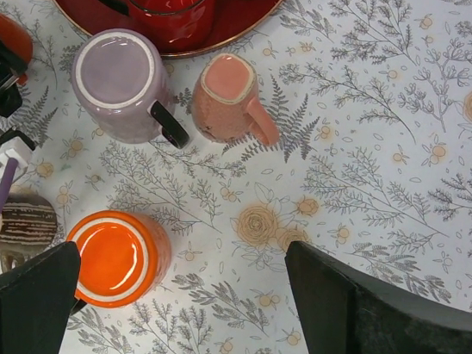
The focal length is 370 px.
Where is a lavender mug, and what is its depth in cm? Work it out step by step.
Pixel: (119, 74)
Edges: (102, 32), (142, 143)
Apparent size = √((142 − 102)² + (143 − 32)²) = 118 px
Physical size ≈ 11.1 cm
Depth = focal length × physical size ÷ apparent size = 370 × 11.1 ÷ 118 = 34.8 cm
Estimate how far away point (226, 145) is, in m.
0.40
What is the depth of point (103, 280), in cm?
31.0
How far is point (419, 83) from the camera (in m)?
0.39
